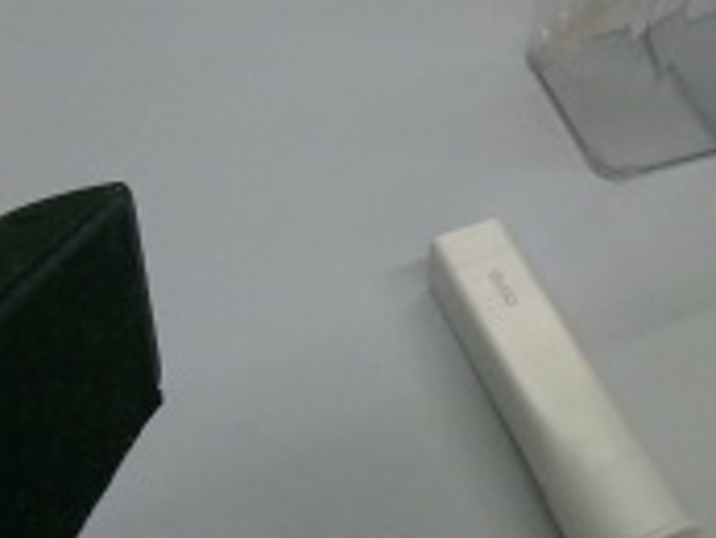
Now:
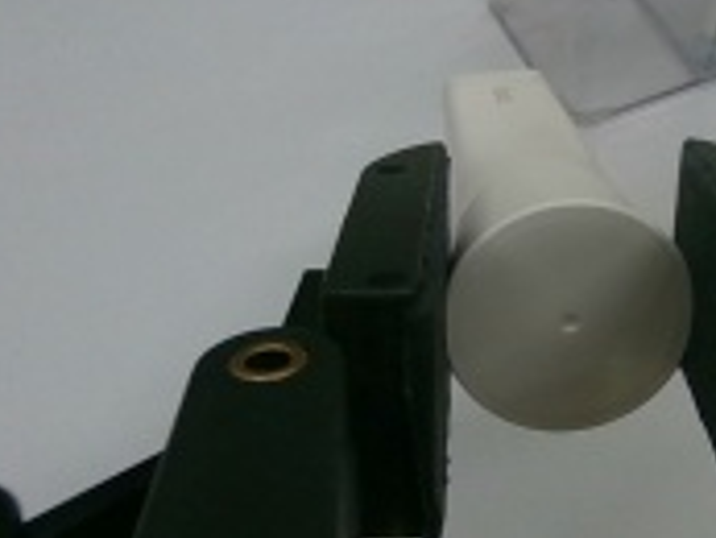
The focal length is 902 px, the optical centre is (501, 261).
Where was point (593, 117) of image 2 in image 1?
[624, 172]
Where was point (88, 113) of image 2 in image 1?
[129, 122]
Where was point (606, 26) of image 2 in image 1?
[646, 88]
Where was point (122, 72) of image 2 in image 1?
[164, 86]
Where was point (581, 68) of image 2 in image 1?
[617, 125]
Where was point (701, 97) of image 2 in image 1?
out of view
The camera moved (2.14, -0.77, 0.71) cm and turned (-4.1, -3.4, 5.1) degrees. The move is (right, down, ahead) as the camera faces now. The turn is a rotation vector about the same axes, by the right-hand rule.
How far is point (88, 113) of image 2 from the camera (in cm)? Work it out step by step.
Same point in image 1: (129, 122)
Lens distortion: small
With the camera's turn undone = (129, 122) rotated by (4.1, 3.4, -5.1) degrees = (173, 90)
Shift in x = 173 - 88 = 85 px
Pixels from centre = 173 - 501 = -328 px
Depth = (focal length · move right - pixels from centre · move ahead) / shift = (902 · 2.14 - (-328) · 0.71) / 85 = (1930.28 - (-232.88)) / 85 = 2163.16 / 85 = 25.4 cm
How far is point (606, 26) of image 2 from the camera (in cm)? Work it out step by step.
Same point in image 1: (646, 88)
Lens distortion: small
With the camera's turn undone = (646, 88) rotated by (4.1, 3.4, -5.1) degrees = (685, 3)
Shift in x = 685 - 606 = 79 px
Pixels from centre = 685 - 501 = 184 px
Depth = (focal length · move right - pixels from centre · move ahead) / shift = (902 · 2.14 - 184 · 0.71) / 79 = (1930.28 - 130.64) / 79 = 1799.64 / 79 = 22.8 cm
